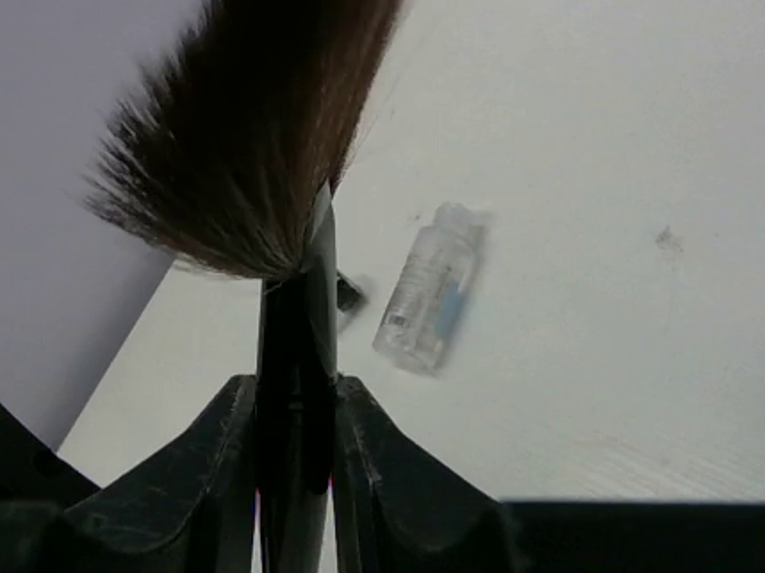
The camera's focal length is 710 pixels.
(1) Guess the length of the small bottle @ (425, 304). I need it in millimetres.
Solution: 122 mm.
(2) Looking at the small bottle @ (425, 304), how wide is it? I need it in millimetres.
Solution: 46 mm.
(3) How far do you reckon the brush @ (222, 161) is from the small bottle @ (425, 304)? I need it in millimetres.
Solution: 381 mm.
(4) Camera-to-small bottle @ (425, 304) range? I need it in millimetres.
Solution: 474 mm.
